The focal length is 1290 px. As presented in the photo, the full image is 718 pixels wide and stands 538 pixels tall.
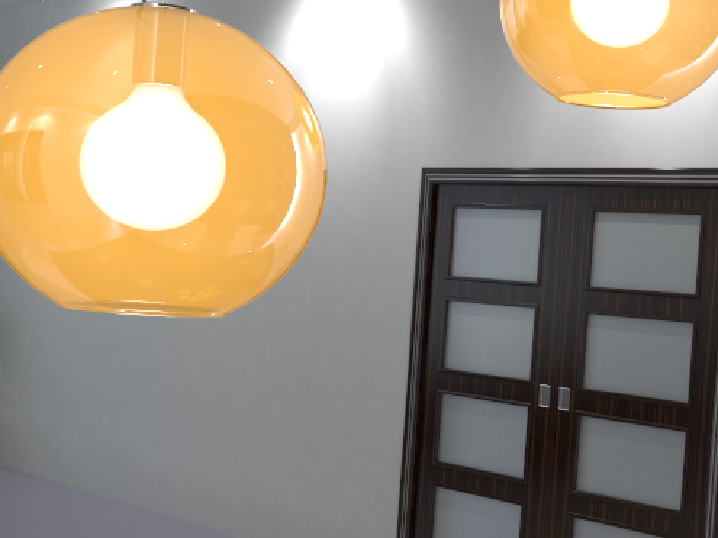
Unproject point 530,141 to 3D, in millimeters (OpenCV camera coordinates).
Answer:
(784, -585, 5857)

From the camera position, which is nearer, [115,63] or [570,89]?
[115,63]

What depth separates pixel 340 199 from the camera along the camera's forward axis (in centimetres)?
674

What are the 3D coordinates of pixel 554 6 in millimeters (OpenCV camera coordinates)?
(273, -366, 1782)

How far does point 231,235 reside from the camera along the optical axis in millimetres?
1206

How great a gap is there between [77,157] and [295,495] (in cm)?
587

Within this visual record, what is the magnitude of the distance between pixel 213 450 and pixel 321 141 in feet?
20.5

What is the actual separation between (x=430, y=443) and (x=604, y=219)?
1.44 meters

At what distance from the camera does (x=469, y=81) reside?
614 centimetres

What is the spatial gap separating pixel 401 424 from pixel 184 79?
5269 mm

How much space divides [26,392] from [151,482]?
1.51 m

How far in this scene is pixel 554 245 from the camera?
18.9 ft

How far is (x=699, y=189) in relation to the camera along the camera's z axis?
524 centimetres

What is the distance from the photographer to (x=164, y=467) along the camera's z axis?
7705 millimetres

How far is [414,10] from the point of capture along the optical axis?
21.0ft

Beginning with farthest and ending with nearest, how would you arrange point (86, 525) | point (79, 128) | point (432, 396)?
1. point (86, 525)
2. point (432, 396)
3. point (79, 128)

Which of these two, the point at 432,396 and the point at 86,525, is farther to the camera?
the point at 86,525

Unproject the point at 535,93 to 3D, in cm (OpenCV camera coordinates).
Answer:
(81, -80, 585)

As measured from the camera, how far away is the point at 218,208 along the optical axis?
1.19 metres

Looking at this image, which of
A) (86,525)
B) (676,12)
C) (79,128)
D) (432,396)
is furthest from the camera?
(86,525)

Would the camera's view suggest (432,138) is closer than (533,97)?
No

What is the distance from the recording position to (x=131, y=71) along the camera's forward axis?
3.87 feet

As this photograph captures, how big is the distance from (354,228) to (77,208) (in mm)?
5484
